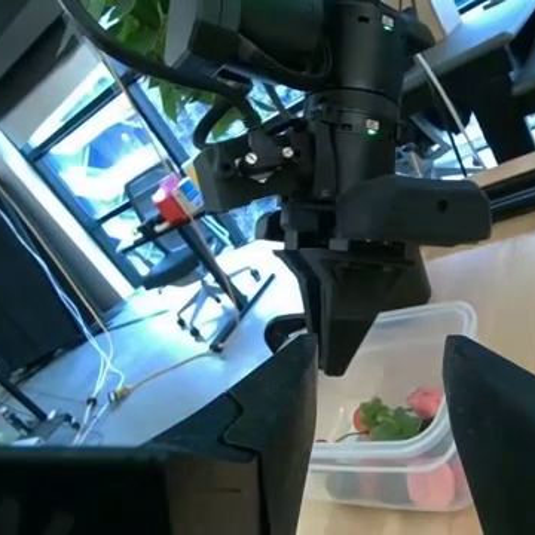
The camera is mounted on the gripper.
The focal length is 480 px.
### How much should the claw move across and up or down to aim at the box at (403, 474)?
26 mm to the right / 152 mm down.

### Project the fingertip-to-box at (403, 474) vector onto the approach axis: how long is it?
128 mm.

